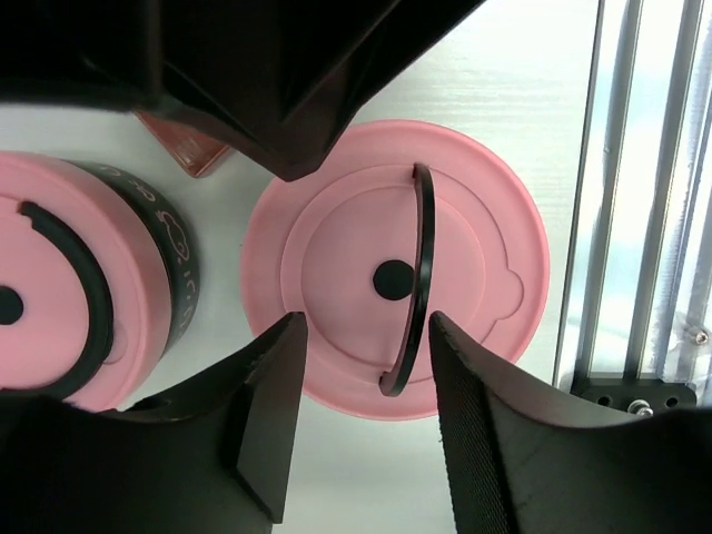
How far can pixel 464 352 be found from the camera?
10.6cm

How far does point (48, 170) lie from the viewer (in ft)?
0.530

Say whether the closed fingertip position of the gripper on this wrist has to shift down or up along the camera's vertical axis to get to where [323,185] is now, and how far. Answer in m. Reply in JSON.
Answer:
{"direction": "up", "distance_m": 0.050}

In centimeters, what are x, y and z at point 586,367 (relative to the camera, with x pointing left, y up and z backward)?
(-13.5, -6.0, -25.8)

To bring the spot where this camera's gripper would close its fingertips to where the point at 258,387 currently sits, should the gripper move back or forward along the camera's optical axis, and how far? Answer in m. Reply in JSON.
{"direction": "back", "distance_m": 0.062}

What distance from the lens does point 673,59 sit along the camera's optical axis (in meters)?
0.222

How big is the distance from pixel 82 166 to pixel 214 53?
16.6 cm

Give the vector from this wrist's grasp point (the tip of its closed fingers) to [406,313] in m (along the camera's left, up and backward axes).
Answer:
(-0.017, 0.001, -0.023)

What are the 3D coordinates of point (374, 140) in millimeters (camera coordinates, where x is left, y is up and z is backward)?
(-5, 46, -158)

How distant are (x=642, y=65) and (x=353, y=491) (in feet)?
0.966

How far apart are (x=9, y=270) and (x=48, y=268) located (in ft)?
0.053

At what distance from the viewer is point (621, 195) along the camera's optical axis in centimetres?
23.7

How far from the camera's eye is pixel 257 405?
0.288 ft

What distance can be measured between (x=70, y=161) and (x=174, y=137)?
0.047 m

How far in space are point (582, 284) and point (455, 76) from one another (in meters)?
0.136

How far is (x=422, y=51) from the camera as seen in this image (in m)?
0.090

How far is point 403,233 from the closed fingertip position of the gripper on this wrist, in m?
0.040

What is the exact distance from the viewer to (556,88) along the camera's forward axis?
22.5 cm

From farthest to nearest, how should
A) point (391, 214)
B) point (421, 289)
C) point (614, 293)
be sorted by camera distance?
point (614, 293) > point (391, 214) > point (421, 289)

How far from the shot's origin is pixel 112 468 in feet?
0.150

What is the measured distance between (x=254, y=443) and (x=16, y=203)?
146mm

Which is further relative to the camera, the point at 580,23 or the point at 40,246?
the point at 580,23

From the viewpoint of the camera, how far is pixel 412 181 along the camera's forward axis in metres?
0.162

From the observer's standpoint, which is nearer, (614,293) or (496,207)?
(496,207)

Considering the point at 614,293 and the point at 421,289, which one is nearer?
the point at 421,289

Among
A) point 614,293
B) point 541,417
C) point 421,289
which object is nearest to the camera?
point 541,417

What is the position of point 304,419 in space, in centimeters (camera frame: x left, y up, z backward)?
(3.5, -9.3, -26.4)
